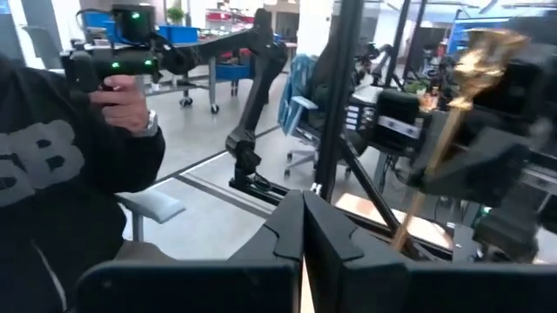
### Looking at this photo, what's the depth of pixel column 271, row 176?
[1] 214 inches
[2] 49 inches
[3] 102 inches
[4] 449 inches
[3] 102 inches

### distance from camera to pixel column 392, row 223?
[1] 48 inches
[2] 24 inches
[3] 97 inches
[2] 24 inches

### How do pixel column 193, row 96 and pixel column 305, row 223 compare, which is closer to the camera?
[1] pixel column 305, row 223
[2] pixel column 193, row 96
[1] pixel column 305, row 223

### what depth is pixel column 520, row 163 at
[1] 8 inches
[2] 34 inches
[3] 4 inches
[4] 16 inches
[1] 8 inches

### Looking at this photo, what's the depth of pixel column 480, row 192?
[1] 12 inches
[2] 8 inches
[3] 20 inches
[2] 8 inches

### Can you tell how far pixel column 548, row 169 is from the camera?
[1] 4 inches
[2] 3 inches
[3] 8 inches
[3] 8 inches

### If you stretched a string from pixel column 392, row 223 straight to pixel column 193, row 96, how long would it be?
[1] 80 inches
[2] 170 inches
[2] 170 inches

